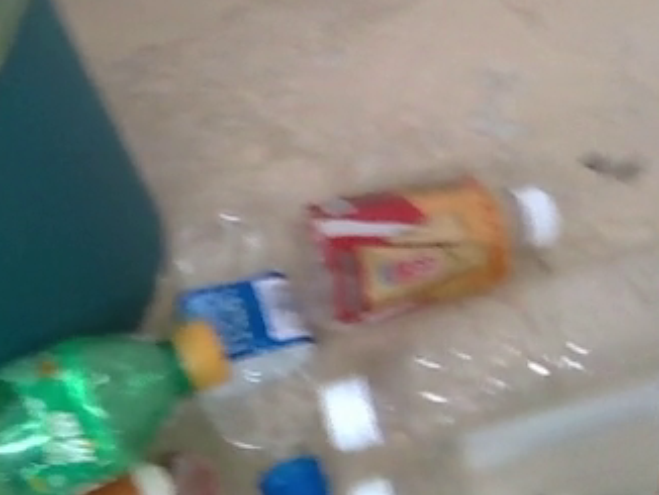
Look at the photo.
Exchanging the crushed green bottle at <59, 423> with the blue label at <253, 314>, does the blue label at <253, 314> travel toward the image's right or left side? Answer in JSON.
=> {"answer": "left"}
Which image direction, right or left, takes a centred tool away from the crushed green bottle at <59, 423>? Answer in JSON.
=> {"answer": "right"}
